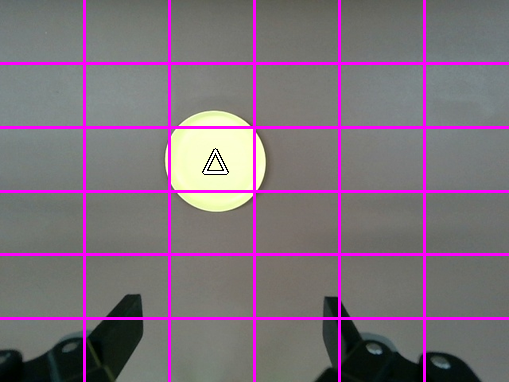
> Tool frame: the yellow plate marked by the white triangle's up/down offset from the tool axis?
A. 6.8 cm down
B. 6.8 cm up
B
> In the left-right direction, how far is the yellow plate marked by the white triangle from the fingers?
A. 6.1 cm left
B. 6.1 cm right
A
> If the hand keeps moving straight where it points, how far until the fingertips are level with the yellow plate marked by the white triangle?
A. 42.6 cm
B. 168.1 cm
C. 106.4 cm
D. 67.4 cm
A
